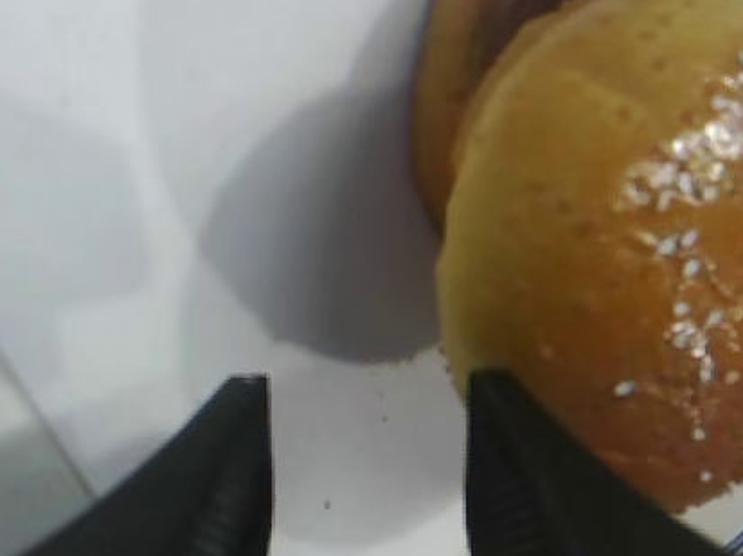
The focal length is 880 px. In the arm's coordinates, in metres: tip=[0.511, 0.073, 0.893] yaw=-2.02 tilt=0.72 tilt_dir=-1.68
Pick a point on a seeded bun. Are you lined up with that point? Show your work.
Seeded bun: at (684, 220)
Spot straight below the gripper: (215, 402)
Offset right in the picture ~ 0.032 m
Offset up in the picture ~ 0.034 m
Picture right, in the arm's axes = (cos(yaw), sin(yaw)) = (cos(-2.02), sin(-2.02)) = (-0.434, -0.901)
Picture up, in the arm's axes = (-sin(yaw), cos(yaw)) = (0.901, -0.434)
Move = offset right * picture right + offset up * picture up = 0.032 * (-0.434, -0.901) + 0.034 * (0.901, -0.434) = (0.017, -0.044) m
Target = tip + move = (0.511, 0.073) + (0.017, -0.044) = (0.528, 0.029) m
Length of the move = sqrt(0.017**2 + (-0.044)**2) = 0.047 m
Lined up (within 0.02 m)? 0.047 >= 0.02, so no
